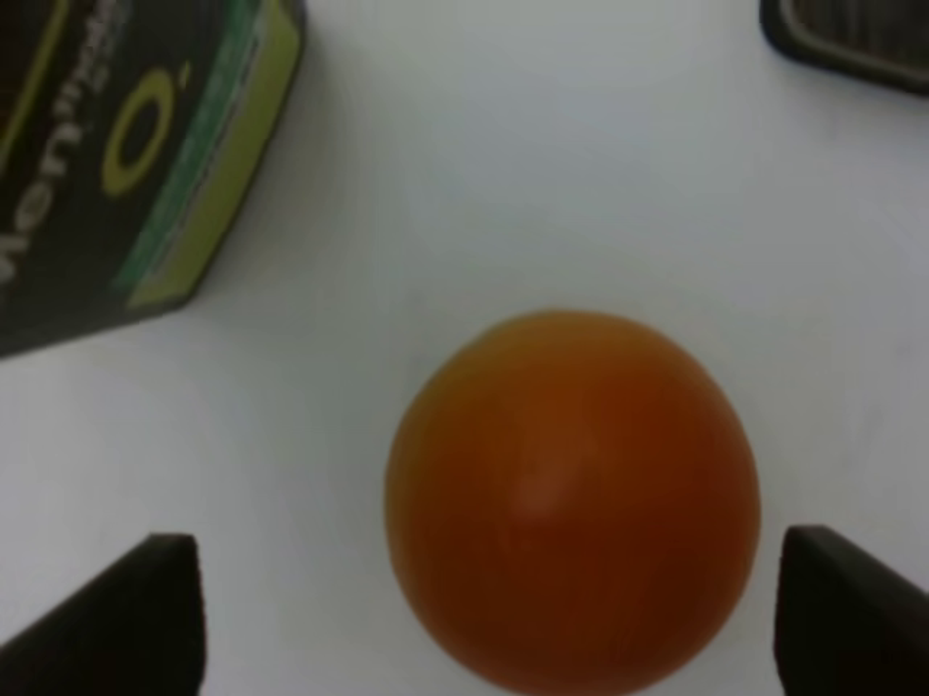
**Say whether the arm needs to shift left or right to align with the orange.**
right

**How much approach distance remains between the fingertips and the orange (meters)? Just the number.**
0.021

